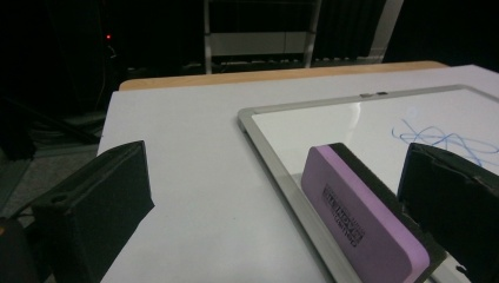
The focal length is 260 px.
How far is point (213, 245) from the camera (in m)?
0.20
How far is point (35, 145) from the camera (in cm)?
126.9
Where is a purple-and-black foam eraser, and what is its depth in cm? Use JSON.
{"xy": [393, 254], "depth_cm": 14.4}
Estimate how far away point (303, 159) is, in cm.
27.6
